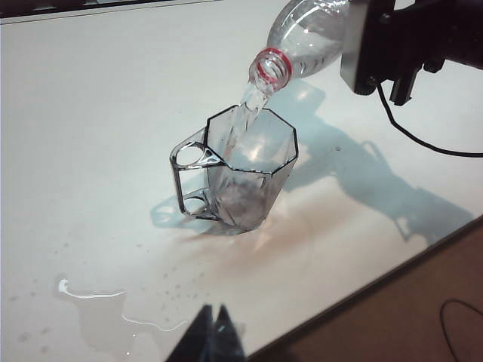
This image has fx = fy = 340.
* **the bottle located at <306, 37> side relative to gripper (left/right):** right
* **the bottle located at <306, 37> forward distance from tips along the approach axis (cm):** 23.2
